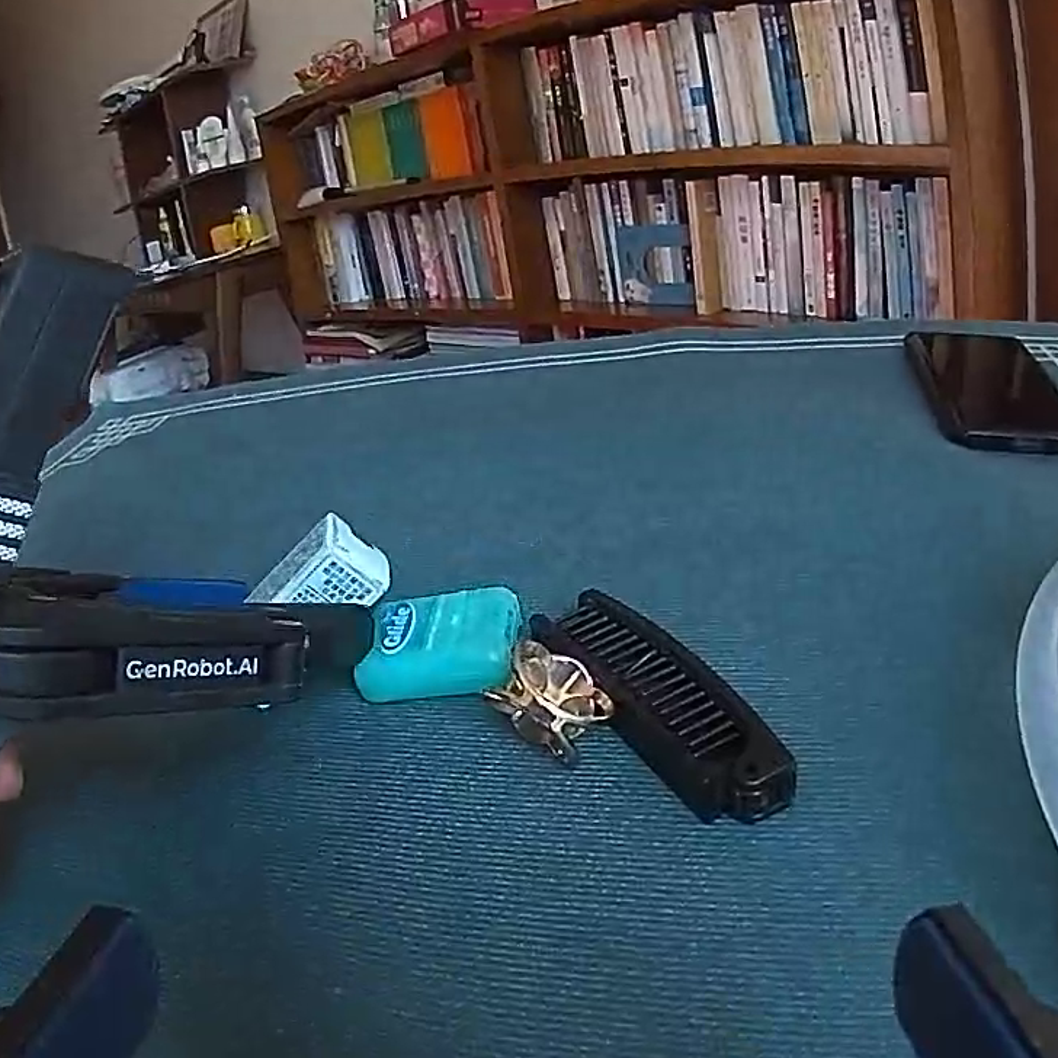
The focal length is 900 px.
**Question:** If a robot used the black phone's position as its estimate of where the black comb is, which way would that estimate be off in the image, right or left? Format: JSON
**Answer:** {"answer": "right"}

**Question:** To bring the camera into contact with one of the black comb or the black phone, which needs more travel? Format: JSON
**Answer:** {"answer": "the black phone"}

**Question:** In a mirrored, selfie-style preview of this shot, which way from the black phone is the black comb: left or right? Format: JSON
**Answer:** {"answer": "right"}

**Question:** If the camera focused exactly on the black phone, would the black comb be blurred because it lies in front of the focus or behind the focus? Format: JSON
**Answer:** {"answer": "in front of the focus"}

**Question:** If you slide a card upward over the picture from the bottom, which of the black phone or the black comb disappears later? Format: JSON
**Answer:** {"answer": "the black phone"}

